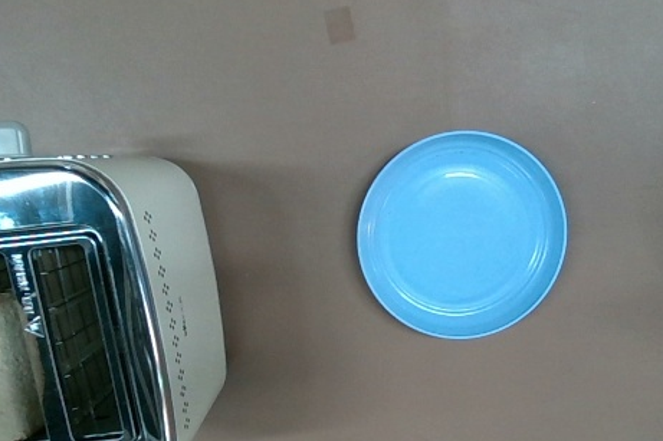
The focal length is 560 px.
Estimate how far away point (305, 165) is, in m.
0.53
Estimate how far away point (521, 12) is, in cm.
51.0
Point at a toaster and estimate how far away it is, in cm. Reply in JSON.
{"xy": [97, 240], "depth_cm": 35.7}
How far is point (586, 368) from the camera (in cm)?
58.2
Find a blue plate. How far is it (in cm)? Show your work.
Position in the image: (463, 223)
Endpoints: (358, 234), (565, 234)
Apparent size = 565 - 358 = 207 px
Physical size: about 19.9 cm
Distance = focal length * physical size / apparent size = 560 * 19.9 / 207 = 53.8 cm
